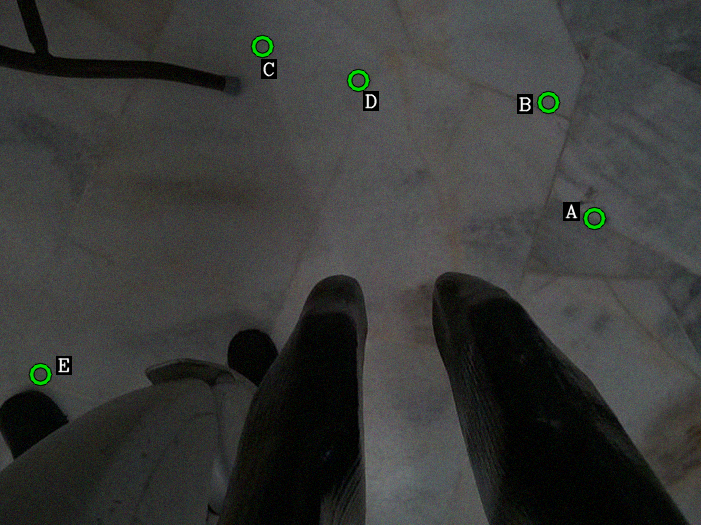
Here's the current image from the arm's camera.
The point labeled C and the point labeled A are 590 mm apart.
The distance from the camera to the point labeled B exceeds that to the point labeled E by 103 mm.
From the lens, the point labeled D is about 700 mm away.
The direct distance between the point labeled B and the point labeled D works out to 312 mm.
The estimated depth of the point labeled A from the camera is 709 mm.
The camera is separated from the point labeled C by 695 mm.
